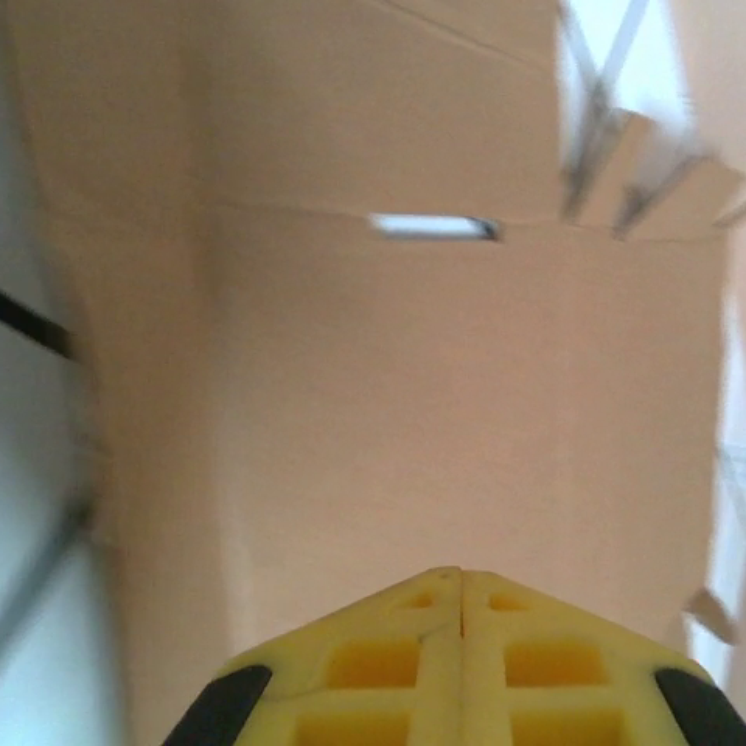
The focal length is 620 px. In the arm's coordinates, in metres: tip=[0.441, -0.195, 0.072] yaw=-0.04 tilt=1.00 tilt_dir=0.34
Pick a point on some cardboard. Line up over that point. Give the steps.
Cardboard: at (421, 390)
Spot straight below the gripper: (214, 516)
Gap right in the image ≈ 0.069 m
Gap up in the image ≈ 0.017 m
Image right, in the arm's axes = (cos(yaw), sin(yaw)) = (cos(-0.04), sin(-0.04)) = (0.999, -0.040)
Image up, in the arm's axes = (-sin(yaw), cos(yaw)) = (0.040, 0.999)
Move = gap right * image right + gap up * image up = 0.069 * (0.999, -0.040) + 0.017 * (0.040, 0.999) = (0.070, 0.014) m
New position = tip + move = (0.441, -0.195) + (0.070, 0.014) = (0.511, -0.181) m
Distance to move = sqrt(0.070^2 + 0.014^2) = 0.071 m
Lined up to begin with (within 0.02 m)? 0.071 >= 0.02, so no
